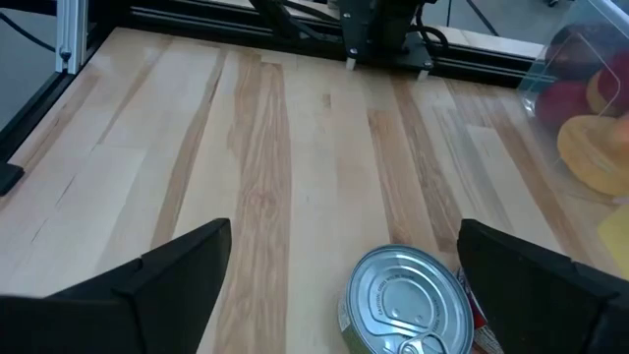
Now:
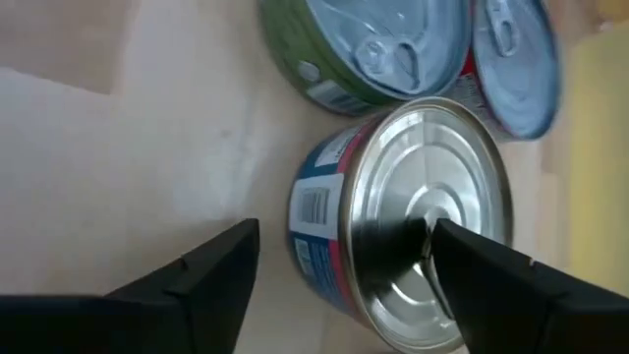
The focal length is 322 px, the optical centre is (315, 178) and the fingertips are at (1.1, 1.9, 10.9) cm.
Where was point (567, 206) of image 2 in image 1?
out of view
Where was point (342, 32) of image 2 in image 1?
[386, 346]
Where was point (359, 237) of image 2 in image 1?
out of view
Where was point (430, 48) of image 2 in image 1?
[447, 329]
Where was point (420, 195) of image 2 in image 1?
out of view
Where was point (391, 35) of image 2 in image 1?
[418, 333]
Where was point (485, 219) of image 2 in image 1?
out of view
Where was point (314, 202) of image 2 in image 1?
out of view
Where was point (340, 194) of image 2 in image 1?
out of view
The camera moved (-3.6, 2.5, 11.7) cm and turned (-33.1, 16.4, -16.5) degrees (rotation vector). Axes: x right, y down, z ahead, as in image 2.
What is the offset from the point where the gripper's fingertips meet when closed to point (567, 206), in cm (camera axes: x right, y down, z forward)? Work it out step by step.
In image 1: out of view, so can't triangulate
Depth by eye ≈ 23.3 cm
Right of the camera ≈ 18.5 cm
Down from the camera ≈ 2.0 cm
Offset = (right, down, depth) - fingertips = (18.5, 2.0, 23.3) - (1.1, 1.9, 10.9) = (17.4, 0.1, 12.4) cm
Between the fingers? no
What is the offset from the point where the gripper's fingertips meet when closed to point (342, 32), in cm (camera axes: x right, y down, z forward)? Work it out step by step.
In image 1: (386, 346)
Lens distortion: small
With the camera's turn undone = (386, 346) rotated by (33.1, -16.4, 16.5) degrees = (270, 146)
Shift in y = 146 - 32 = 114 px
Pixels from centre = 146 - 178 = -32 px
Depth = (focal length · move down - pixels from centre · move ahead) / shift = (322 · 2.5 - (-32) · 11.7) / 114 = (805 - (-374.4)) / 114 = 1179.4 / 114 = 10.3 cm
Right of the camera = (x - centre x) · depth / focal length = (342 - 315) · 10.3 / 322 = 0.9 cm
Down from the camera = (y - centre y) · depth / focal length = (32 - 178) · 10.3 / 322 = -4.7 cm
Offset = (right, down, depth) - fingertips = (0.9, -4.7, 10.3) - (1.1, 1.9, 10.9) = (-0.2, -6.6, -0.6) cm
Between the fingers? no
